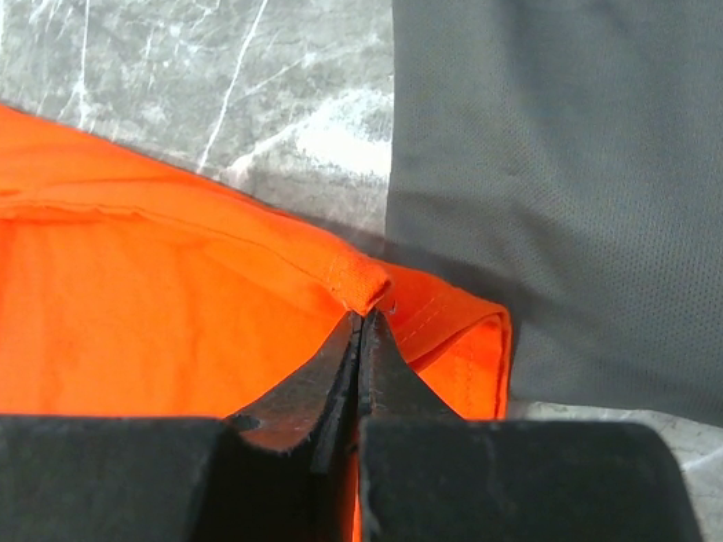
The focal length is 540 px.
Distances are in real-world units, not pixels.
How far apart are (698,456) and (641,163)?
3.97 inches

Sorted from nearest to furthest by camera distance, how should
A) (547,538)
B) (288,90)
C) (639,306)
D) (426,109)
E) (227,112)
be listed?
(547,538) → (639,306) → (426,109) → (288,90) → (227,112)

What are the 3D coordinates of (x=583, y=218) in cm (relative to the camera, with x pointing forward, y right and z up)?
(16.9, 7.1, 1.7)

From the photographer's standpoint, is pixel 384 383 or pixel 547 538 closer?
pixel 547 538

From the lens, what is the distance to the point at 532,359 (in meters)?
0.187

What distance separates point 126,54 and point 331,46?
0.153m

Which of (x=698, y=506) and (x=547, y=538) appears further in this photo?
(x=698, y=506)

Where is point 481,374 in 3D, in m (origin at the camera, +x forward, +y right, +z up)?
(0.200, 0.044, -0.038)

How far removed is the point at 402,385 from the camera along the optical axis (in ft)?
0.305

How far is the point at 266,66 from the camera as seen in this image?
270 millimetres

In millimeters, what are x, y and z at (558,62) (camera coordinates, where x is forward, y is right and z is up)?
(175, 65, 69)

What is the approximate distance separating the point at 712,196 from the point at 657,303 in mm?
34

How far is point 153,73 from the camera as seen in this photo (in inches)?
12.42

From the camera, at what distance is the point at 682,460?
18.0 centimetres

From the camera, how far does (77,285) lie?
0.355 metres

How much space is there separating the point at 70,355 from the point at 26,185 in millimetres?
113

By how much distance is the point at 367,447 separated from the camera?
3.3cm

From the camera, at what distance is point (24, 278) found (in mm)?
387

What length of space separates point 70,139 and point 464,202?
0.894 ft

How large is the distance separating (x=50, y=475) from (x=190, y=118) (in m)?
0.293

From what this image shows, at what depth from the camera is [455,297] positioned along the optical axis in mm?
188

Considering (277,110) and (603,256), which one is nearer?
(603,256)

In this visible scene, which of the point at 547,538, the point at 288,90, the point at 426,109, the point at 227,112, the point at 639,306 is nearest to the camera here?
the point at 547,538
